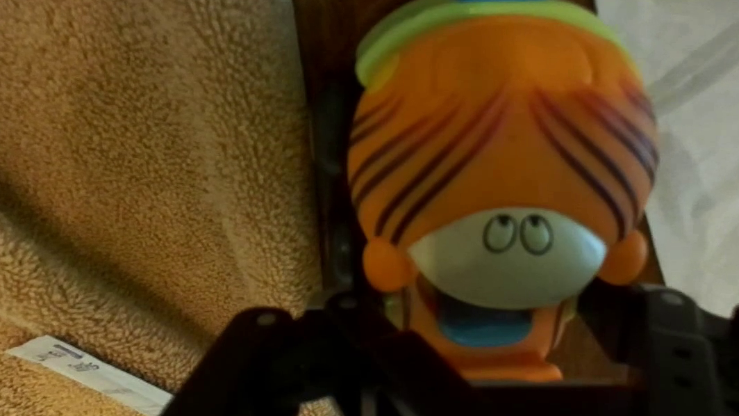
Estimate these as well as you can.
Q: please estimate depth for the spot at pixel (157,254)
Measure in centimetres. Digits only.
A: 18.6
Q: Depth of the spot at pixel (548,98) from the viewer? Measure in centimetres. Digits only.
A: 11.3
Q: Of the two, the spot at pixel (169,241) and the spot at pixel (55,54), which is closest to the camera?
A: spot at pixel (55,54)
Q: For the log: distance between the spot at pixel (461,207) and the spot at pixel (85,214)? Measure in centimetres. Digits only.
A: 13.2
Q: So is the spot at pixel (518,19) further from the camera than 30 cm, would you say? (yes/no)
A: no
